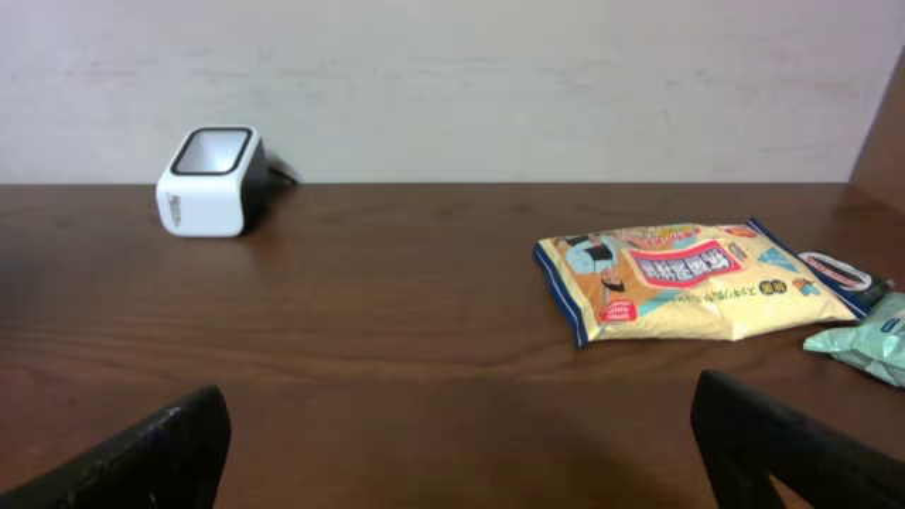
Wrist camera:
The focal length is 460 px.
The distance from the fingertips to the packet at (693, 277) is 34 cm.
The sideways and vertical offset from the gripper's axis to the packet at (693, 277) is 20 cm right and 10 cm down.
